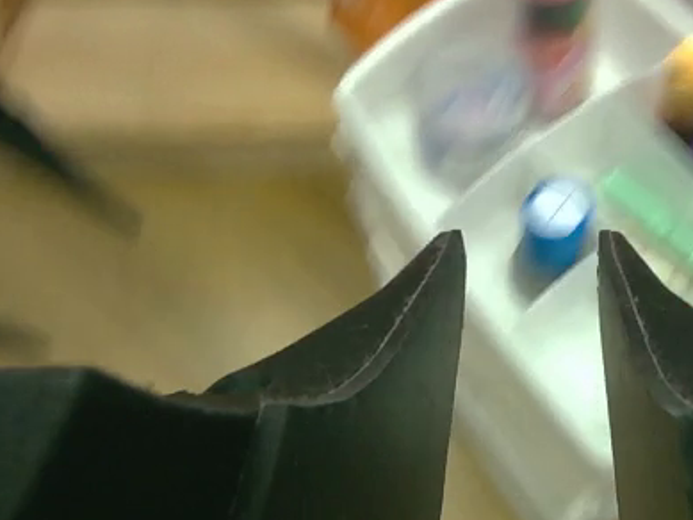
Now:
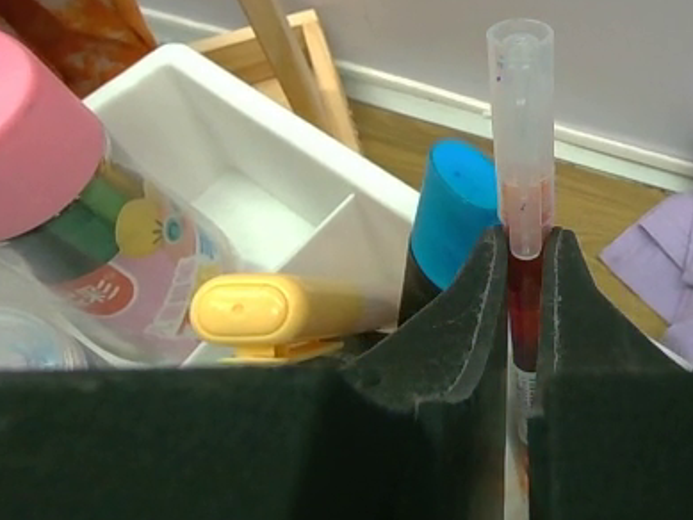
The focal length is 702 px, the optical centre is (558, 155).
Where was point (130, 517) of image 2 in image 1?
on the gripper
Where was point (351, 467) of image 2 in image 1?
on the gripper
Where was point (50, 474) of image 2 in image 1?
on the gripper
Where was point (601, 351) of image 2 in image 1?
on the gripper
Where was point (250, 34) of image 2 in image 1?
out of view
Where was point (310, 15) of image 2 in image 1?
out of view
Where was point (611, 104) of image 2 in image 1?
out of view
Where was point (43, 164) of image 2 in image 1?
out of view
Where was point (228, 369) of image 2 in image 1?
on the gripper
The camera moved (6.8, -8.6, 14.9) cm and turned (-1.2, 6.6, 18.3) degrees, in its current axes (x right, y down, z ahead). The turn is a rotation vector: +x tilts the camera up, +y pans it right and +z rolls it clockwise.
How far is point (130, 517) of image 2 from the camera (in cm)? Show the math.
Same point in image 1: it moves with the camera, so can't triangulate
Depth ≈ 3.0 cm
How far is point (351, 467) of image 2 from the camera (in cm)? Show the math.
Same point in image 1: it moves with the camera, so can't triangulate
Depth ≈ 4.0 cm
